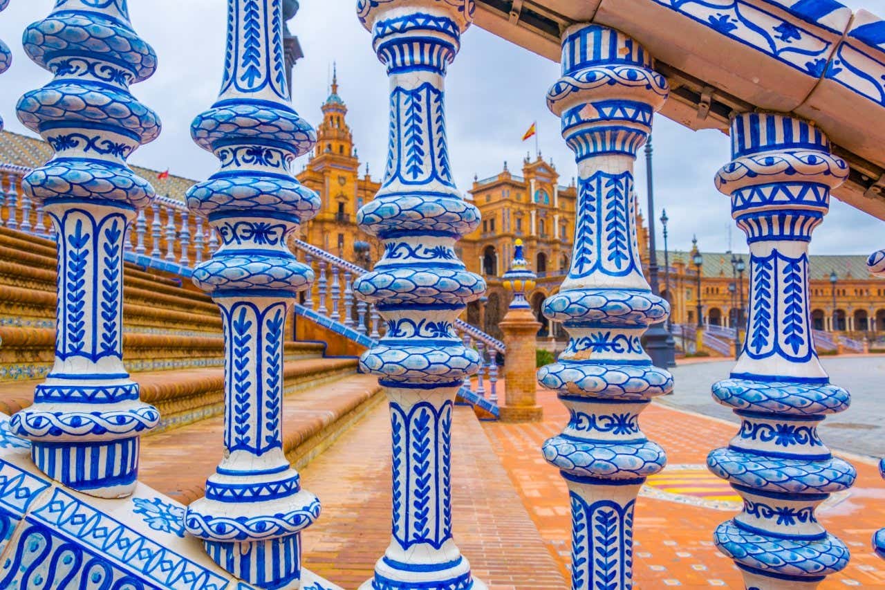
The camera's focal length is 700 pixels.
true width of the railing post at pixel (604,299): 11.8 cm
